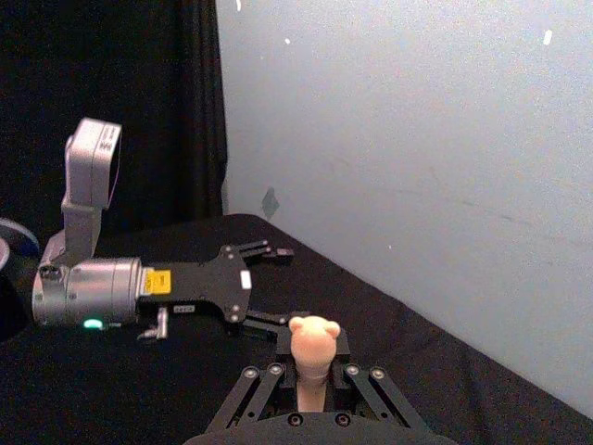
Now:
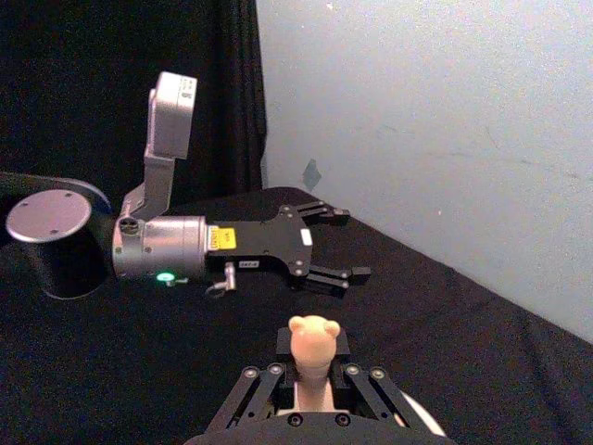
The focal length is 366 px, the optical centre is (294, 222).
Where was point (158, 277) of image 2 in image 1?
[85, 324]
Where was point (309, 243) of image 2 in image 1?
[248, 286]
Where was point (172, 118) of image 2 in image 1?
[89, 169]
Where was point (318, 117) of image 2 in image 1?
[276, 146]
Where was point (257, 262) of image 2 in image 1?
[192, 307]
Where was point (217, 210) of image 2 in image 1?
[169, 239]
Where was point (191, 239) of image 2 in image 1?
[121, 284]
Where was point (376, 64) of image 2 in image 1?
[331, 99]
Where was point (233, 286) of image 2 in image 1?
[164, 334]
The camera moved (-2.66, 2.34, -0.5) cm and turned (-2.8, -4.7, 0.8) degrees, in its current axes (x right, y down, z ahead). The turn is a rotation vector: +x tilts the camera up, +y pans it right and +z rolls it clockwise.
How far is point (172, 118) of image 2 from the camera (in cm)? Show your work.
Match in image 1: (89, 169)
Lens distortion: small
Without the rotation = (89, 169) rotated by (2.8, 4.7, -0.8) degrees = (125, 156)
Disparity in x = 125 - 172 = -47 px
Pixels from centre = 125 - 294 = -169 px
Depth = (focal length · move right - pixels from centre · move ahead) / disparity = (366 · (-2.66) - (-169) · (-0.5)) / (-47) = (-973.56 - 84.5) / (-47) = -1058.06 / (-47) = 22.5 cm
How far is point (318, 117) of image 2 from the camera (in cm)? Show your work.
Match in image 1: (276, 146)
Lens distortion: small
Without the rotation = (276, 146) rotated by (2.8, 4.7, -0.8) degrees = (305, 127)
Disparity in x = 305 - 318 = -13 px
Pixels from centre = 305 - 294 = 11 px
Depth = (focal length · move right - pixels from centre · move ahead) / disparity = (366 · (-2.66) - 11 · (-0.5)) / (-13) = (-973.56 - (-5.5)) / (-13) = -968.06 / (-13) = 74.5 cm
